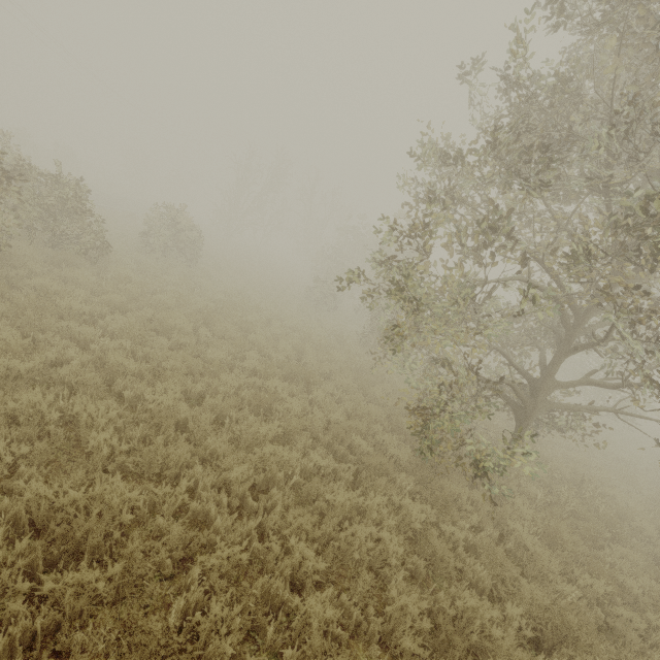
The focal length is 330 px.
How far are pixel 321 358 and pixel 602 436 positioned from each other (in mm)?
16510

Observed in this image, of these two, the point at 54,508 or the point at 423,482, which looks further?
the point at 423,482

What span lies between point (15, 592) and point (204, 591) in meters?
1.65

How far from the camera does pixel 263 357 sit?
9891 mm

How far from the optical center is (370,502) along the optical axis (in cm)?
516

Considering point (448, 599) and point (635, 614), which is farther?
point (635, 614)

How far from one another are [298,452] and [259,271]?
20.3 meters

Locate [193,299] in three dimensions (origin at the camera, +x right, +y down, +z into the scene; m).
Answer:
(-4.96, -1.10, 11.98)

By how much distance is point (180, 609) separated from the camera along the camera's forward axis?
2916 millimetres

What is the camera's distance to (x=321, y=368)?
35.2 feet

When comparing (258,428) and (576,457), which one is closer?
(258,428)

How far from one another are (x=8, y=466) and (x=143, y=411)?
2.26 meters

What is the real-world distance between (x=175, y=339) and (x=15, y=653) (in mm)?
6487

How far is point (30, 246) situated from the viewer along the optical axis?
9430 millimetres

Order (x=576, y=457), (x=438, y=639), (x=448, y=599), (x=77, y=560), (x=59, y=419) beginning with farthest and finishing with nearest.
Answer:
(x=576, y=457) → (x=59, y=419) → (x=448, y=599) → (x=438, y=639) → (x=77, y=560)

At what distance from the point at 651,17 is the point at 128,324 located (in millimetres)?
10527

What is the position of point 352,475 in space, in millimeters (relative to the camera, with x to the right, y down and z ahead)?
(446, 2935, 6637)

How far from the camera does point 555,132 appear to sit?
18.4 feet

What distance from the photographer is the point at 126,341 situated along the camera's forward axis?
24.7 ft

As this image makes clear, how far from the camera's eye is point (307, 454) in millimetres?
6418

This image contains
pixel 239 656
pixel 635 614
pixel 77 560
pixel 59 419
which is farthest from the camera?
pixel 635 614

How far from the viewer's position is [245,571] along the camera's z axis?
4008 mm

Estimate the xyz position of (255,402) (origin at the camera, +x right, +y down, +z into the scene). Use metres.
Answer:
(-1.56, 1.51, 6.87)
